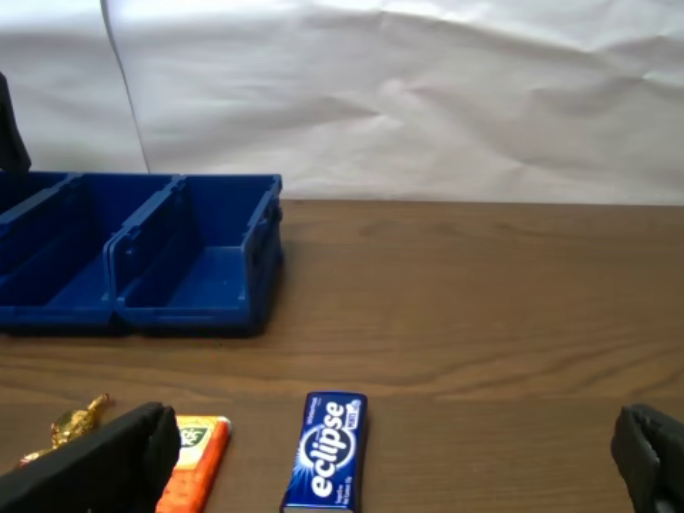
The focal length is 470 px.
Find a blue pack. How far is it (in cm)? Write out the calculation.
Location: (324, 489)
Edge pixels: (297, 450), (363, 456)
Size in pixels = √((363 - 297)² + (456 - 450)²) = 66 px
Actual size ≈ 3.6 cm
Depth = focal length · actual size / size in pixels = 470 · 3.6 / 66 = 25.6 cm
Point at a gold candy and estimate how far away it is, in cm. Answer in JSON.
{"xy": [77, 422], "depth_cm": 28.5}
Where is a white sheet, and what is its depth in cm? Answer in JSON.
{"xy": [516, 100], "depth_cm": 56.3}
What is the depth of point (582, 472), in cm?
27.9
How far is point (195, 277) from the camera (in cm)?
44.4
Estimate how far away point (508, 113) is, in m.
0.569
